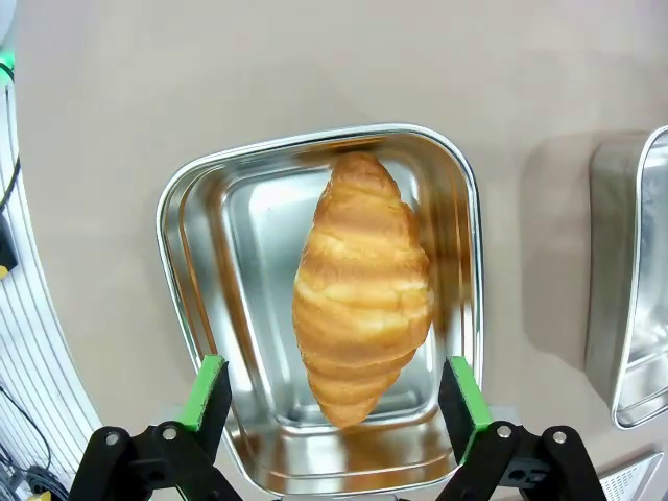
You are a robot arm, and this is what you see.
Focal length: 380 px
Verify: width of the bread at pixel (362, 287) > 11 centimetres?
No.
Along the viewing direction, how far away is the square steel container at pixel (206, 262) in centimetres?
17.2 centimetres.
